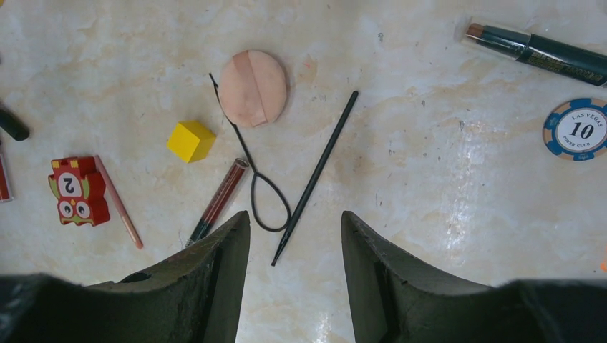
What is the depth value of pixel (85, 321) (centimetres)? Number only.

4.0

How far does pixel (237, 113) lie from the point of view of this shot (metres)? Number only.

0.251

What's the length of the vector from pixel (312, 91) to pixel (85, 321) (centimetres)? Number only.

22.0

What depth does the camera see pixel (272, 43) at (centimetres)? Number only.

24.2

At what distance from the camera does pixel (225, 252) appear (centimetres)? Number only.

9.8

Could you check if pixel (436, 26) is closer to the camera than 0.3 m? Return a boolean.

True

